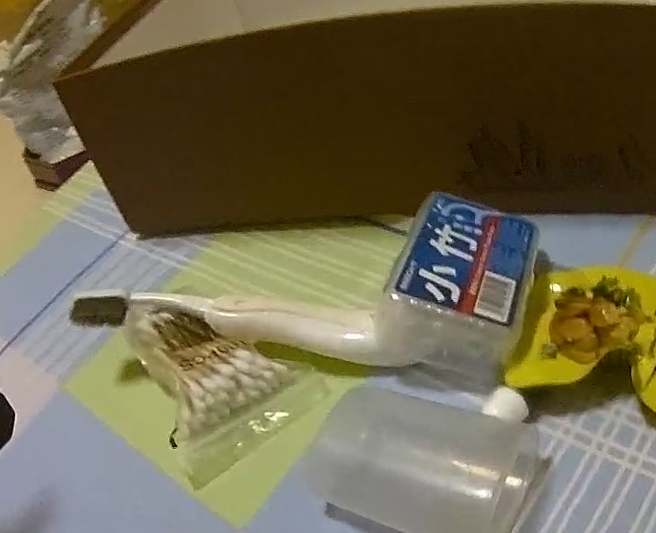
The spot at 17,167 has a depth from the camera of 124.4 cm.
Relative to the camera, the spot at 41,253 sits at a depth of 43.5 cm.
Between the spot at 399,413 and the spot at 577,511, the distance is 7.3 cm.
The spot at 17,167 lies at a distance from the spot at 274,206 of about 107.8 cm.
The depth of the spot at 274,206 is 36.5 cm.
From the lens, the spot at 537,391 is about 25.3 cm away.
